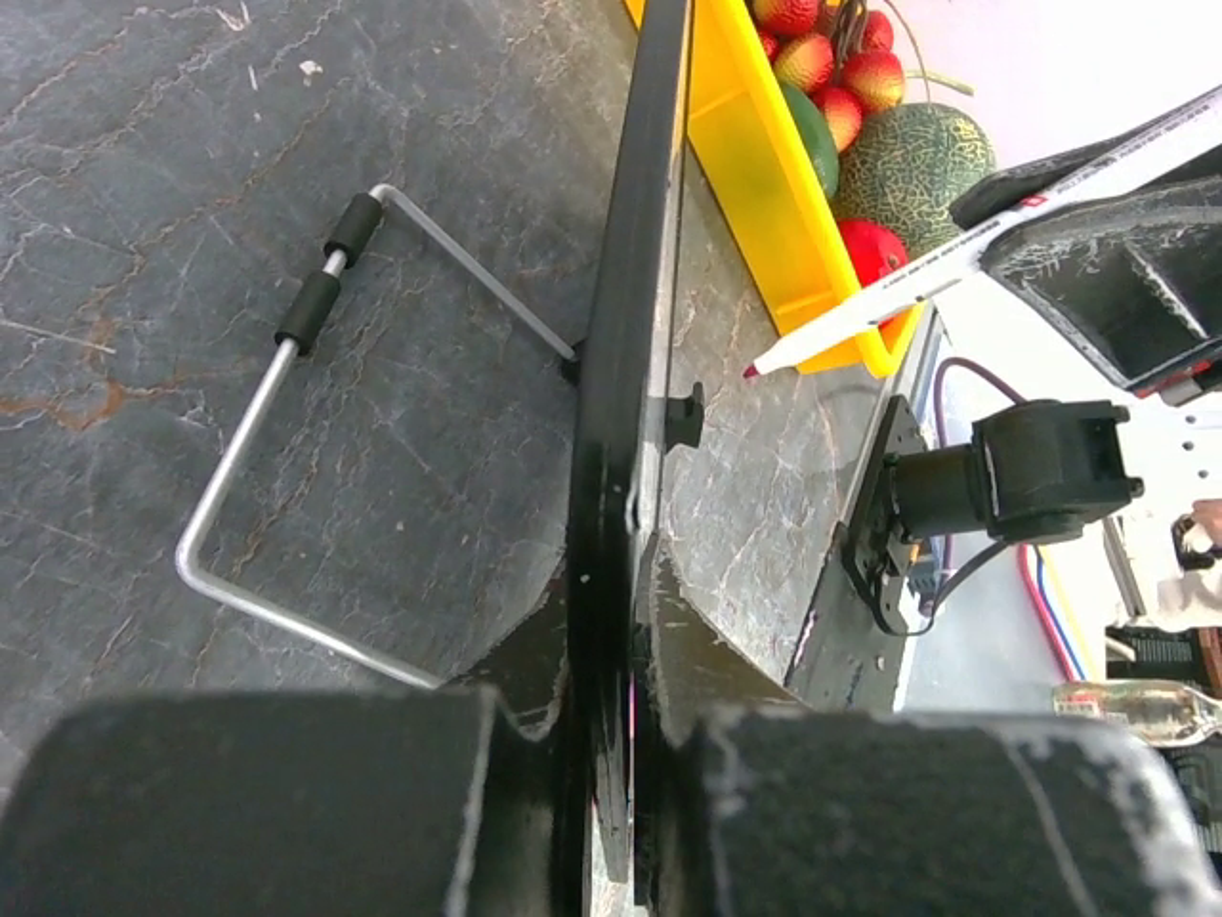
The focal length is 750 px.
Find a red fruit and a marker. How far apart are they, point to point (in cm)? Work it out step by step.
Red fruit: at (804, 62), depth ≈ 45.1 cm
Marker: at (1190, 132), depth ≈ 17.5 cm
Offset in the image plane ≈ 16.6 cm
Depth offset = 45.1 - 17.5 = 27.6 cm
Straight-line distance = sqrt(offset in the image plane^2 + depth offset^2) = sqrt(16.6^2 + 27.6^2) = 32.2 cm
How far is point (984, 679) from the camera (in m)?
0.665
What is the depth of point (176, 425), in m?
0.196
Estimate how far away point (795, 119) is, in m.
0.419
